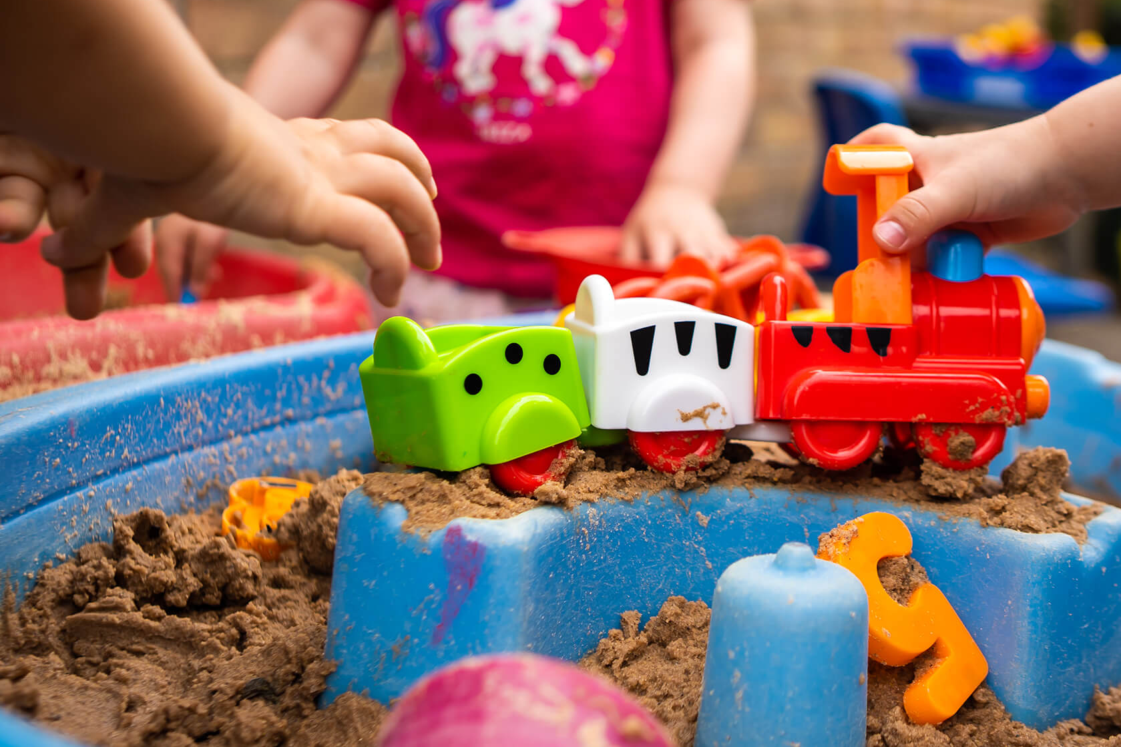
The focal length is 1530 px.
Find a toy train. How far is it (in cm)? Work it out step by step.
Pixel: (729, 365)
Edges: (366, 408), (1039, 328)
Size in the image = √((1039 - 366)² + (408 - 328)²) = 678 px
Real size ≈ 29.5 cm
Depth = focal length × real size / size in the image = 1530 × 29.5 / 678 = 66.6 cm
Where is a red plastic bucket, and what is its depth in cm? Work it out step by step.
Pixel: (605, 256)
Edges: (501, 239), (826, 261)
Size in the image = √((826 - 501)² + (261 - 239)²) = 326 px
Real size ≈ 19.5 cm
Depth = focal length × real size / size in the image = 1530 × 19.5 / 326 = 91.5 cm
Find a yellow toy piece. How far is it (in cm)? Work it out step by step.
Pixel: (909, 619)
Edges: (853, 520), (957, 707)
Size in the image = √((957 - 853)² + (707 - 520)²) = 214 px
Real size ≈ 8.9 cm
Depth = focal length × real size / size in the image = 1530 × 8.9 / 214 = 63.6 cm
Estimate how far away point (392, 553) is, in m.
0.616
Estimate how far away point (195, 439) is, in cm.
75.9
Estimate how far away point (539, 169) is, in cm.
111.6
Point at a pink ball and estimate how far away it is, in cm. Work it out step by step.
Pixel: (519, 708)
Edges: (394, 705), (655, 719)
Size in the image = √((655 - 394)² + (719 - 705)²) = 261 px
Real size ≈ 8.0 cm
Depth = focal length × real size / size in the image = 1530 × 8.0 / 261 = 46.9 cm
